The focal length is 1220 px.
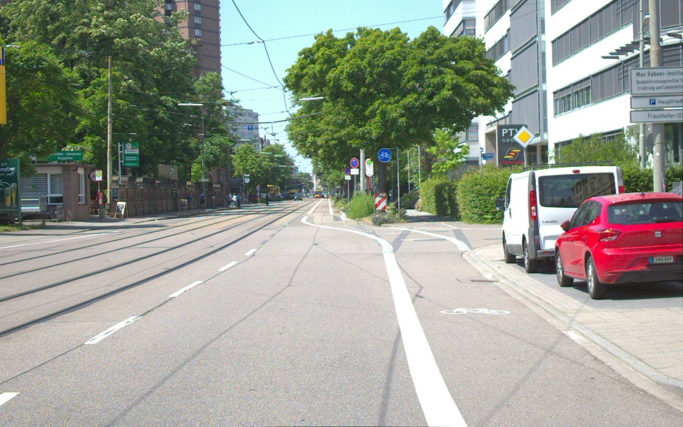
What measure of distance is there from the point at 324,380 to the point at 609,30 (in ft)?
178

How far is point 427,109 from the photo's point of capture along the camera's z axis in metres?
53.2

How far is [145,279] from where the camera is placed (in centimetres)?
2179

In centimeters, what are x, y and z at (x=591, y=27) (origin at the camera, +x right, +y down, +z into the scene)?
(1376, -982, 6646)

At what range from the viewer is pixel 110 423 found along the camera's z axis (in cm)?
812

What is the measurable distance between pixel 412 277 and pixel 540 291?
12.7 feet

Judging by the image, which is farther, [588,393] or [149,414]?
[588,393]

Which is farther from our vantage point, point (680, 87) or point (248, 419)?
point (680, 87)

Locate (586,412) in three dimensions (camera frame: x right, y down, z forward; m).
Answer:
(1.75, 1.43, 8.66)

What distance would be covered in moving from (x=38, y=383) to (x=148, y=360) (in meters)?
1.51

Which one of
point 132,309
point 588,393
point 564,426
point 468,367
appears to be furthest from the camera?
point 132,309

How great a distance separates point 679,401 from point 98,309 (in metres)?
9.35

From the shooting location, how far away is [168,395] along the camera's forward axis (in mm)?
9405

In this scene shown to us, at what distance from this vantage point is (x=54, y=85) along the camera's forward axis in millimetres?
63703

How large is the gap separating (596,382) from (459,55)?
45.7 metres

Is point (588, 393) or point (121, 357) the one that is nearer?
point (588, 393)

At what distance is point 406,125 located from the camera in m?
52.1

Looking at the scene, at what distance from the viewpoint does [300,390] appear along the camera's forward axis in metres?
9.44

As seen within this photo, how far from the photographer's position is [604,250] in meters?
16.8

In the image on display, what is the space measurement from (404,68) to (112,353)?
4372 cm

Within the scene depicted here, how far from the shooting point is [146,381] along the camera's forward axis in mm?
9881

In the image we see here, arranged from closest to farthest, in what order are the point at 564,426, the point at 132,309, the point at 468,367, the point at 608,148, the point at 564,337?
the point at 564,426
the point at 468,367
the point at 564,337
the point at 132,309
the point at 608,148

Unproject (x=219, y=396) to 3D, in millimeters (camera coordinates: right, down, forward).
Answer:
(-905, 1408, 9225)
